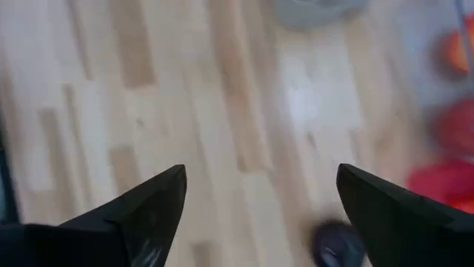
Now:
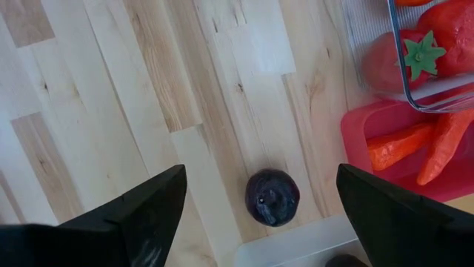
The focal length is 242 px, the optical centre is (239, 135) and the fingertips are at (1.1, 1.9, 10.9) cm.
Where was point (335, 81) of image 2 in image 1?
[402, 139]
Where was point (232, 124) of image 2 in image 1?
[300, 172]
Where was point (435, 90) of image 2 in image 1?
out of view
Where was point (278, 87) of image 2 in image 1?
[346, 141]
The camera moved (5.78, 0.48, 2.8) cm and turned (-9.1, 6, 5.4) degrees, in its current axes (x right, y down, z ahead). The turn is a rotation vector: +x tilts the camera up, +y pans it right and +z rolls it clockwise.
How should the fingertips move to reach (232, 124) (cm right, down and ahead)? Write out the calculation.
In image 1: (300, 172)
Lens distortion: small
With the camera's turn undone = (300, 172) rotated by (9.1, -6, -5.4) degrees = (274, 128)
Disparity in x = 274 - 232 = 42 px
Pixels from centre = 274 - 239 = 35 px
Depth = (focal length * move right - pixels from centre * move ahead) / disparity = (242 * 5.78 - 35 * 2.8) / 42 = (1398.76 - 98) / 42 = 1300.76 / 42 = 31.0 cm
Right of the camera = (x - centre x) * depth / focal length = (232 - 239) * 31.0 / 242 = -0.9 cm
Down from the camera = (y - centre y) * depth / focal length = (124 - 135) * 31.0 / 242 = -1.4 cm
From the fingertips = (right, down, depth) - fingertips = (-0.9, -1.4, 31.0) - (1.1, 1.9, 10.9) = (-2.0, -3.3, 20.1) cm
Between the fingers? no
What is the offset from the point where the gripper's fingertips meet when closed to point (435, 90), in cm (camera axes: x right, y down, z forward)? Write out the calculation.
In image 1: out of view, so can't triangulate
Depth: about 23.9 cm
Right of the camera: about 19.7 cm
Down from the camera: about -4.5 cm
From the fingertips = (right, down, depth) - fingertips = (19.7, -4.5, 23.9) - (1.1, 1.9, 10.9) = (18.6, -6.4, 13.0) cm
Between the fingers? no
